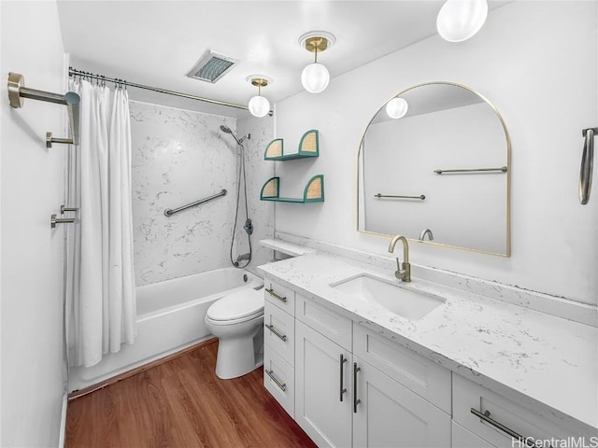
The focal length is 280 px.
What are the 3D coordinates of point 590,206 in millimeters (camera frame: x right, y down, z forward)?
(1088, -64, 1030)

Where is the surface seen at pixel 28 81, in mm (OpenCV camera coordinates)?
(-659, -347, 674)

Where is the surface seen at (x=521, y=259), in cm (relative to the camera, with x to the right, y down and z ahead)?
(96, 15, 120)

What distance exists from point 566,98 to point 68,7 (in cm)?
212

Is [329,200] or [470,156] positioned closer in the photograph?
[470,156]

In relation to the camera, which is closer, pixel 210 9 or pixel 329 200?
pixel 210 9

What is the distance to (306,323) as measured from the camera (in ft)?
4.75

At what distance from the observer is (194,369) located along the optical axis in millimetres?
2121

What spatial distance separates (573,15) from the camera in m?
1.04

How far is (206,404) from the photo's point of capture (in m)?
1.78

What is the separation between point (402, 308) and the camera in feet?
4.78

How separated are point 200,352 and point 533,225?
2.42 m

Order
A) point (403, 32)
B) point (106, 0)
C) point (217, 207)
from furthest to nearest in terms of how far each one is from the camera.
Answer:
point (217, 207), point (403, 32), point (106, 0)

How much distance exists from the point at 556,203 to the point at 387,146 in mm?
857

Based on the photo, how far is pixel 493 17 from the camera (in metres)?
1.22

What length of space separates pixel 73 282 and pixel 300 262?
149 centimetres

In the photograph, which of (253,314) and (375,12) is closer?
(375,12)

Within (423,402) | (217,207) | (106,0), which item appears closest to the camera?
(423,402)

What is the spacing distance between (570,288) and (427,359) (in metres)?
0.67

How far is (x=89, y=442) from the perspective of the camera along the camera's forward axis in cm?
150

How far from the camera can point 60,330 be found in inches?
57.9

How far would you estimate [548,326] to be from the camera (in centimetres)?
103

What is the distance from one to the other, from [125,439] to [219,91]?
2427 mm
